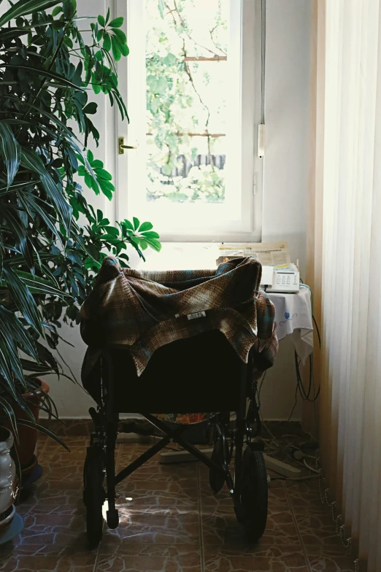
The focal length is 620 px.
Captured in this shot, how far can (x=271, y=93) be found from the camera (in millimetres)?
2822

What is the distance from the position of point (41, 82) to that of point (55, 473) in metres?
1.53

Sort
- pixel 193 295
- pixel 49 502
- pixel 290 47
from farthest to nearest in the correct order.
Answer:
1. pixel 290 47
2. pixel 49 502
3. pixel 193 295

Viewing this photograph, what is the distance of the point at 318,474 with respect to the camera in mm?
2492

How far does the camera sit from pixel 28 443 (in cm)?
238

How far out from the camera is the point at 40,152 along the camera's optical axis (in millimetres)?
1947

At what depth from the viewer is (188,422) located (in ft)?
7.50

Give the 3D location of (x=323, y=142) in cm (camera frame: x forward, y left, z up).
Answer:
(243, -52, 56)

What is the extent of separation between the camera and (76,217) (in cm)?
222

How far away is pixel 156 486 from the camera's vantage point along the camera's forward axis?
94.3 inches

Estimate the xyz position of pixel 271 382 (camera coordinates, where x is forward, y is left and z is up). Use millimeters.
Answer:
(2977, -385, -461)

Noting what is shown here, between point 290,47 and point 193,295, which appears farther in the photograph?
point 290,47

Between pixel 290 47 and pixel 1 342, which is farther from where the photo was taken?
pixel 290 47

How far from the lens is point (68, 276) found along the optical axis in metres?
2.11

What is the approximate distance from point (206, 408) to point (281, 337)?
18.6 inches

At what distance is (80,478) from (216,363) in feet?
3.14

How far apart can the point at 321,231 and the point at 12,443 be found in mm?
1391

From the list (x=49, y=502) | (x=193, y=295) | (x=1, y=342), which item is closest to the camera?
(x=1, y=342)

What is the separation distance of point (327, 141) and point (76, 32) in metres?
0.96

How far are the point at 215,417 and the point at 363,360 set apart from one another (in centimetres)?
80

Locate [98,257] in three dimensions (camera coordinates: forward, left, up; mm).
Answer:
(2125, 314, 96)

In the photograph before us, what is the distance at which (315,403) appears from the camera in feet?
9.18

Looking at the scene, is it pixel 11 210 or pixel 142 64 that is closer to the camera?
pixel 11 210
